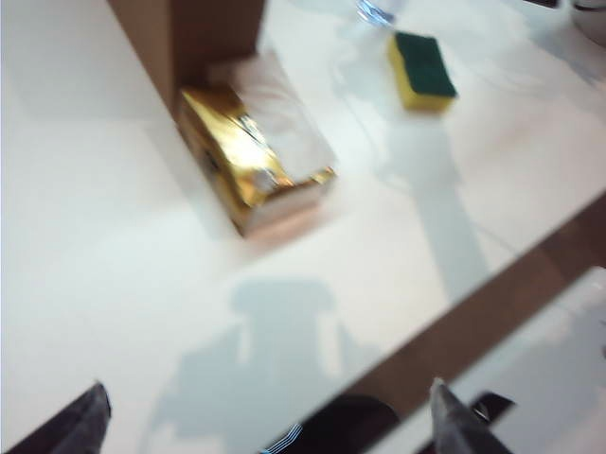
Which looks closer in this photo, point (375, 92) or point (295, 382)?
point (295, 382)

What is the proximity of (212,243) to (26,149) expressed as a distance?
187 mm

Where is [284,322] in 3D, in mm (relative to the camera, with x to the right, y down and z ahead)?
(-25, 88, 401)

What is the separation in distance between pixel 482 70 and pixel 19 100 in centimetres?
60.6

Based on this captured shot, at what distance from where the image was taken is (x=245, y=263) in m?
0.41

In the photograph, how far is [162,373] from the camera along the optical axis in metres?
0.35

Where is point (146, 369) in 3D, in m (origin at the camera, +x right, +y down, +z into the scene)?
(-0.134, 0.115, 0.352)

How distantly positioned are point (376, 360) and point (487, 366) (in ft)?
0.43

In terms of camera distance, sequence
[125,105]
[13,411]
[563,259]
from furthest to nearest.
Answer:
[563,259] > [125,105] > [13,411]

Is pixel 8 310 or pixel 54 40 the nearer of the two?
pixel 8 310

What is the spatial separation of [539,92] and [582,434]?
0.50 meters

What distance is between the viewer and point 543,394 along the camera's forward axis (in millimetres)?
453

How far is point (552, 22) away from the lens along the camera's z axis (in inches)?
30.94

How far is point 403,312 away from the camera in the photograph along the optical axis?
0.44 meters

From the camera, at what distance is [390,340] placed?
1.397ft

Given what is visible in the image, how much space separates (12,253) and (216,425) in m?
0.22

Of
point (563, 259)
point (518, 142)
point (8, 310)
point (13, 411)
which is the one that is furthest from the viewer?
point (563, 259)

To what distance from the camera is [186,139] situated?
0.44m

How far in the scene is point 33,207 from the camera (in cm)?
37.6

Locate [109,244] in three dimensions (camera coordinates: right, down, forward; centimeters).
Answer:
(-17.9, 1.4, 38.3)

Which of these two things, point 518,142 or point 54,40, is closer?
point 54,40

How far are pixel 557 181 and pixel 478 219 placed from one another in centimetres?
16.8

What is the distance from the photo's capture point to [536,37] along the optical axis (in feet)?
2.45
